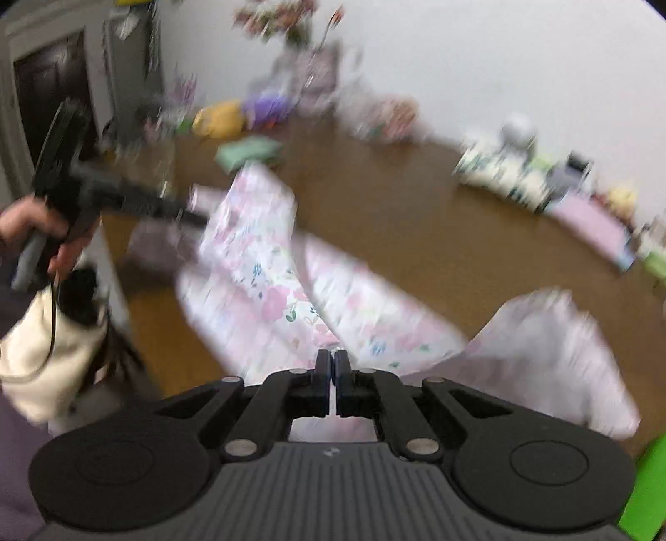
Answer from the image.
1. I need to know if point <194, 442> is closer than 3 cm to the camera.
No.
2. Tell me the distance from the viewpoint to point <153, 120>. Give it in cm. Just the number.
217.1
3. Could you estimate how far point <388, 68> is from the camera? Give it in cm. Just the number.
74.6
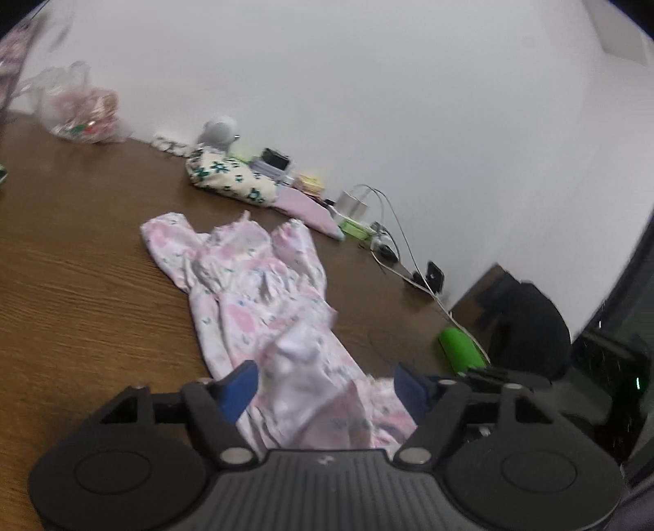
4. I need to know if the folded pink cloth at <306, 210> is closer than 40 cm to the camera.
No.
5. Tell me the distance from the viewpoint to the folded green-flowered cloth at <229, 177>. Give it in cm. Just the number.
48.4
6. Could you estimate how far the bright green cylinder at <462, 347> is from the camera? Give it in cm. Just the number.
46.8
